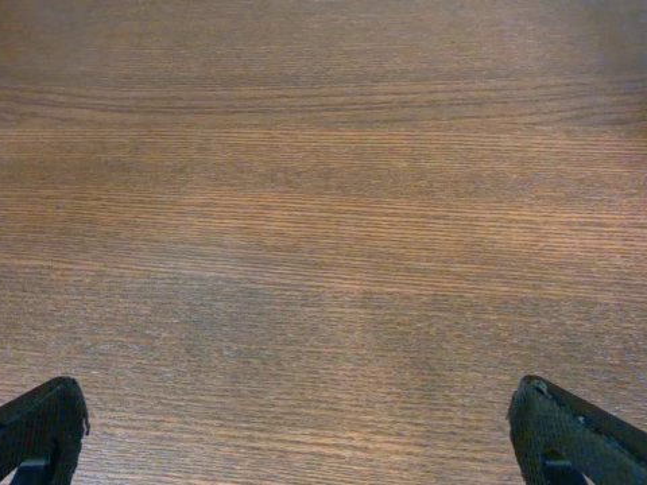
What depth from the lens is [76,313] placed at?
0.21 meters

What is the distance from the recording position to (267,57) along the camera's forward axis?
0.29 meters

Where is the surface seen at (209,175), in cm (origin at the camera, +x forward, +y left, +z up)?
(24.5, 6.4, 3.8)

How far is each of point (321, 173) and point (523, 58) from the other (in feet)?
0.47

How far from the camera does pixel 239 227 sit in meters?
0.23

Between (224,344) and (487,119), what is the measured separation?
0.607 ft

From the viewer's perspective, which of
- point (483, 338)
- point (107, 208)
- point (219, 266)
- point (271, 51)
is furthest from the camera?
point (271, 51)

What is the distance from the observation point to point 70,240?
232mm

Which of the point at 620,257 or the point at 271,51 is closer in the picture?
the point at 620,257

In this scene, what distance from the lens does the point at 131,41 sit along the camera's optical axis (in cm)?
30.9

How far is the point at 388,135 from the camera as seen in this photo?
0.812 feet

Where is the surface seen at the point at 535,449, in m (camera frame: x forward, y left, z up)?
(0.088, -0.042, -0.041)

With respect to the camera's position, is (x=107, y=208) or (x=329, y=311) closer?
(x=329, y=311)

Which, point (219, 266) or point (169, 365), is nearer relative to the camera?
point (169, 365)

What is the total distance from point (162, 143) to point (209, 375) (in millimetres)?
144

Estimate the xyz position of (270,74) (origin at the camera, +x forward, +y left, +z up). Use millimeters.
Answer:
(279, 34, 108)

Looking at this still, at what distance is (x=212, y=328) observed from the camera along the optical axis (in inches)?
7.96

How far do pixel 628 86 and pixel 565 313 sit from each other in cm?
14.5

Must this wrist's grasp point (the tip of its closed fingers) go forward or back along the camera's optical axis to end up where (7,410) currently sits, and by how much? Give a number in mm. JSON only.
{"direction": "back", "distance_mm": 22}

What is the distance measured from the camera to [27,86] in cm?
29.6

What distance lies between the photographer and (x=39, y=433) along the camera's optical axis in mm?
77

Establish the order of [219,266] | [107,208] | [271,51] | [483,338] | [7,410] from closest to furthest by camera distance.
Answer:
[7,410] < [483,338] < [219,266] < [107,208] < [271,51]

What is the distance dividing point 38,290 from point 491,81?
0.28m

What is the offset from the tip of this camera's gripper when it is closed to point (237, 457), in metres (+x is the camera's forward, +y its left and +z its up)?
(0.081, 0.029, -0.054)

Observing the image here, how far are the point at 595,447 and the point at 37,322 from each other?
9.16 inches

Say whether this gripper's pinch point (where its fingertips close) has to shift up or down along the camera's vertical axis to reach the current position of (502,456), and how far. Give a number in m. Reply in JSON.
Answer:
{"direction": "down", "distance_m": 0.048}

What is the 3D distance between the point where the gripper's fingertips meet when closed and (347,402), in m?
0.10
